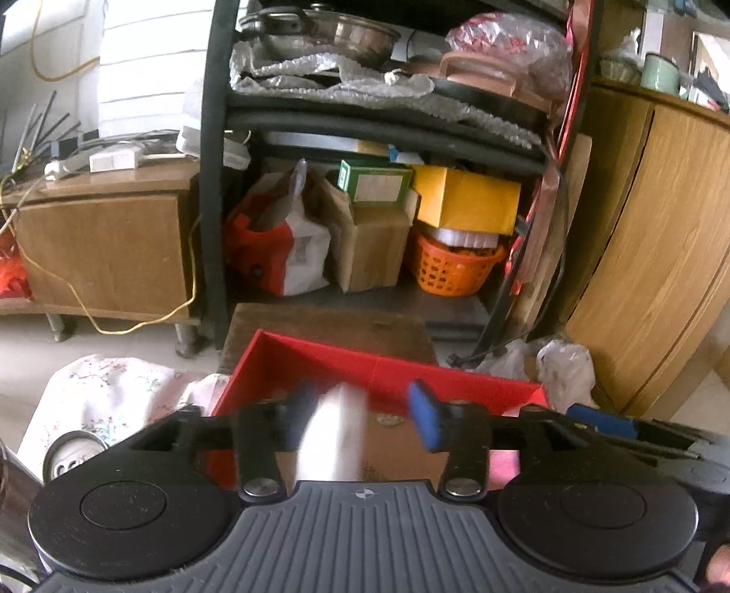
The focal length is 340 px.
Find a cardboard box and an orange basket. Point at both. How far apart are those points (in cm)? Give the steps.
Cardboard box: at (370, 247), depth: about 65.8 cm
Orange basket: at (452, 269), depth: about 72.3 cm
Gap across the image: about 18.3 cm
Depth gap = 72.3 - 65.8 = 6.5 cm
Total distance = sqrt(gap across the image^2 + depth gap^2) = sqrt(18.3^2 + 6.5^2) = 19.4 cm
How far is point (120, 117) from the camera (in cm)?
58.1
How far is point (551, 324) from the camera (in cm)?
81.5
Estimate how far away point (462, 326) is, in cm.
70.9
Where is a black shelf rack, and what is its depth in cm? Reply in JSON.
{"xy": [210, 183], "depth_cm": 44.3}
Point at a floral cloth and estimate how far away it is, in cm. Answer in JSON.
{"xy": [105, 392], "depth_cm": 27.2}
